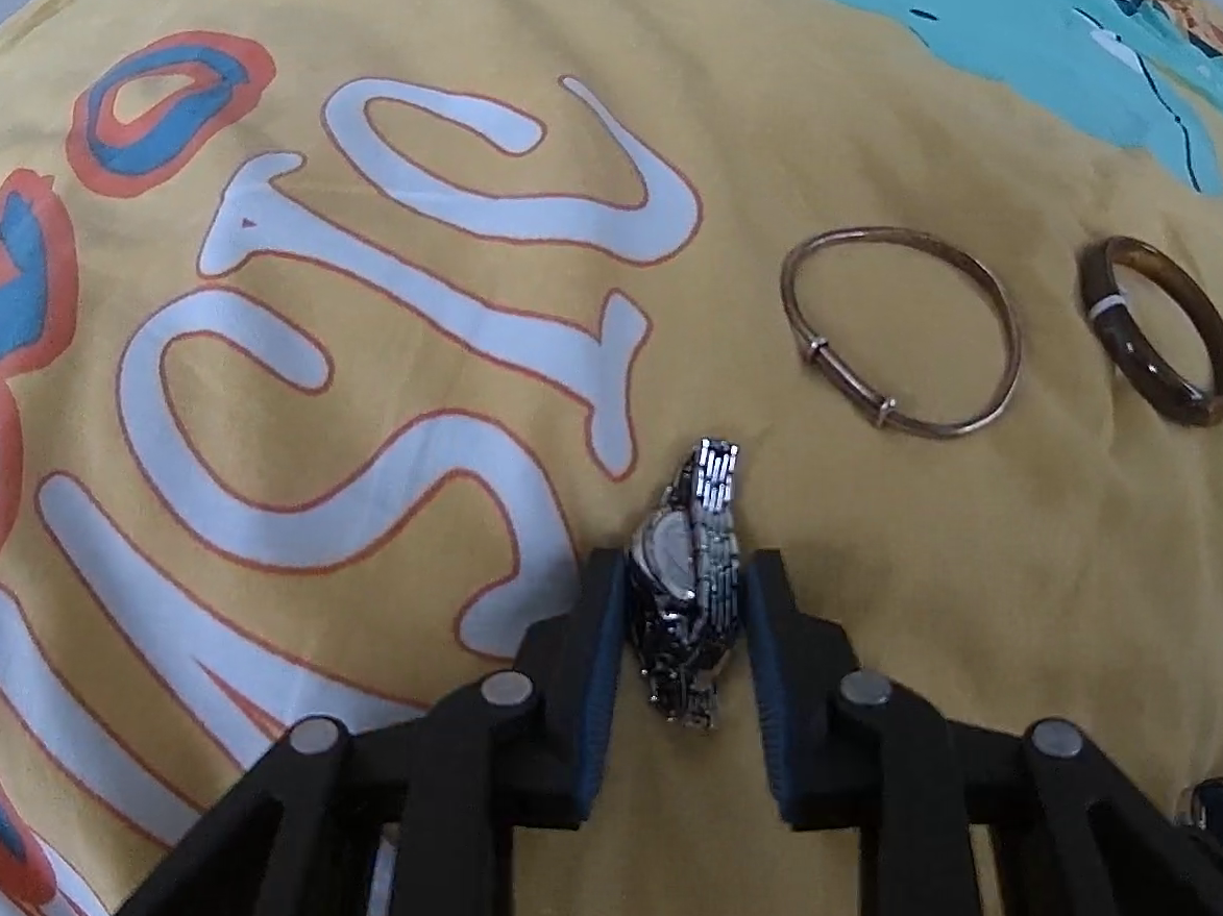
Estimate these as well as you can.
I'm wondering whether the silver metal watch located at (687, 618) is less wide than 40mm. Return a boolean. True
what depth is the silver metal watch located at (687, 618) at 10.3cm.
